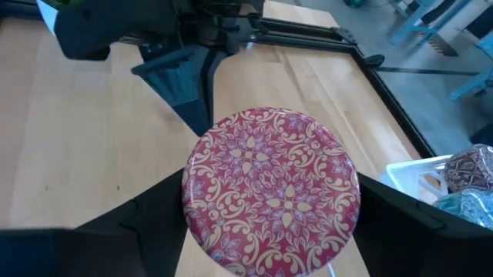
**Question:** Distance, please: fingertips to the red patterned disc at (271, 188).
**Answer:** 25 mm

